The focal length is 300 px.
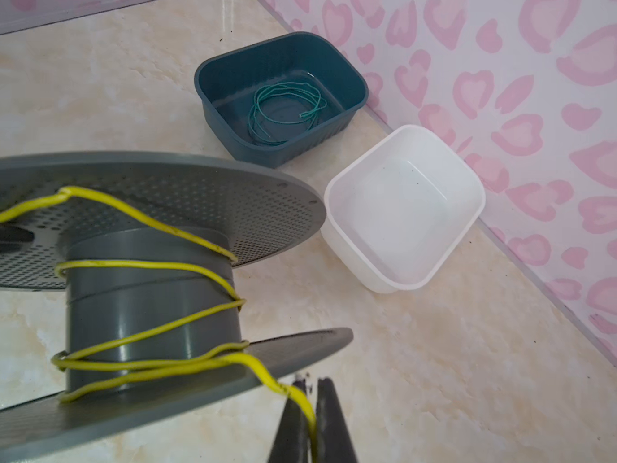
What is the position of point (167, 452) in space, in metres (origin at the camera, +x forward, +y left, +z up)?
(0.286, 0.132, -0.192)

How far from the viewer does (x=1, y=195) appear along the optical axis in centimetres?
8.8

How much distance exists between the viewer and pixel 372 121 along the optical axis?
535 mm

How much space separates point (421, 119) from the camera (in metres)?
0.517

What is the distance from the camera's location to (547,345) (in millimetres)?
440

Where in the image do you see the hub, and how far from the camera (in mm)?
(152,321), 128 mm

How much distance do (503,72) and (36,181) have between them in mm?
502

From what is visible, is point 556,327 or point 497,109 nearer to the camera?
point 497,109

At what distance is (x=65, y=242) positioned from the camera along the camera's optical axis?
0.123 metres

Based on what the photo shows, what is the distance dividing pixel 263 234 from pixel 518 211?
1.572ft

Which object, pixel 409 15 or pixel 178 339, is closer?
pixel 178 339

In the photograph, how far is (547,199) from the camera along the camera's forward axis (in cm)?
44.1

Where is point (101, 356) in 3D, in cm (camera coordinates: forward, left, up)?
(12.1, 8.2, -4.6)

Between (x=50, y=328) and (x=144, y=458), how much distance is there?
0.149m

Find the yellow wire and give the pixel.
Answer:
(142,262)

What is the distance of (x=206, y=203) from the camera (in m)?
0.117

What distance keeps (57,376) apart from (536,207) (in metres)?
0.631

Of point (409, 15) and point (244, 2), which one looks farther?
point (244, 2)

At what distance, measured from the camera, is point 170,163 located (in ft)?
0.299
